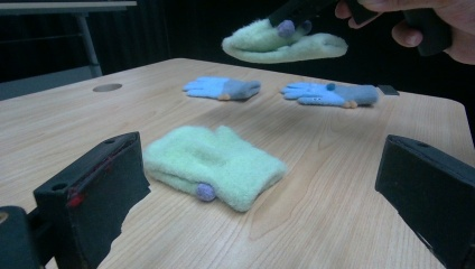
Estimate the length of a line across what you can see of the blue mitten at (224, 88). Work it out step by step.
Physical size ≈ 12.6 cm
Edges: (185, 86), (258, 91)
Apparent size = √((258 − 185)² + (91 − 86)²) = 73 px
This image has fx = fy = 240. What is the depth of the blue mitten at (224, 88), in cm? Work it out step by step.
Distance = focal length × physical size ÷ apparent size = 240 × 12.6 ÷ 73 = 41.4 cm
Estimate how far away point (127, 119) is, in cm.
32.0
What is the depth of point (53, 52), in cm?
141.0
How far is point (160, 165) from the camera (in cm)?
19.8
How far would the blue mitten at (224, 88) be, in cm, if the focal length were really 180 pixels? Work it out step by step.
Distance = focal length × physical size ÷ apparent size = 180 × 12.6 ÷ 73 = 31.1 cm
